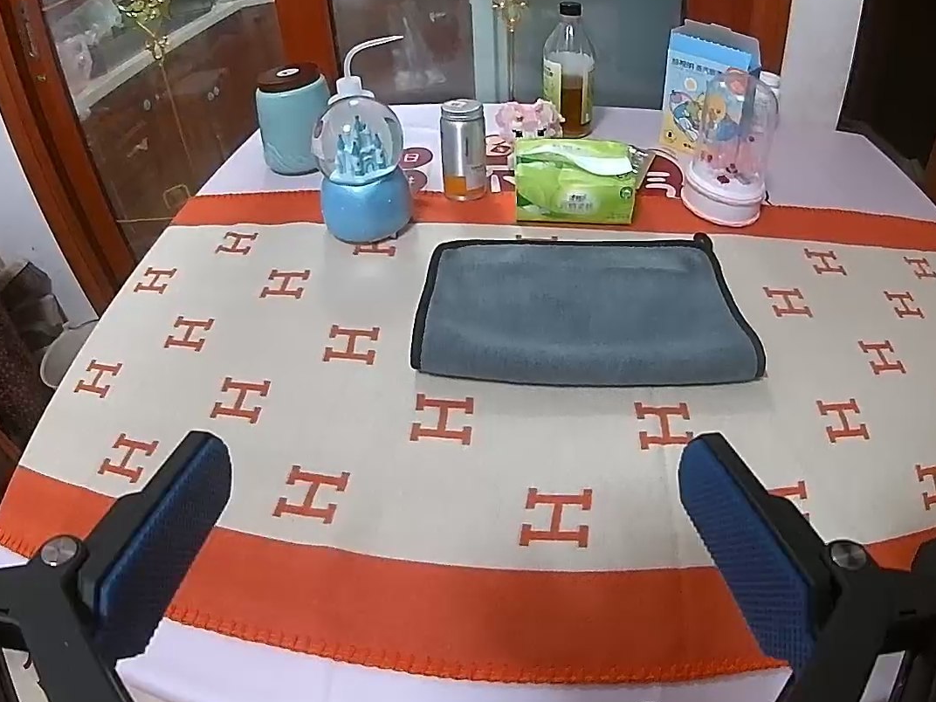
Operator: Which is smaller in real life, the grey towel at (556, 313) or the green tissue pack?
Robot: The green tissue pack
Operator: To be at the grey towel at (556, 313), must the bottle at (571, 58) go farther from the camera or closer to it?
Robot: Closer
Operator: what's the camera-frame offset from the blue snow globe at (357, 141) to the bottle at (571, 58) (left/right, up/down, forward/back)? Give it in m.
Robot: 0.266 meters to the right, 0.169 meters up, 0.154 meters forward
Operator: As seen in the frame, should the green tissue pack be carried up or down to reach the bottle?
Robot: Up
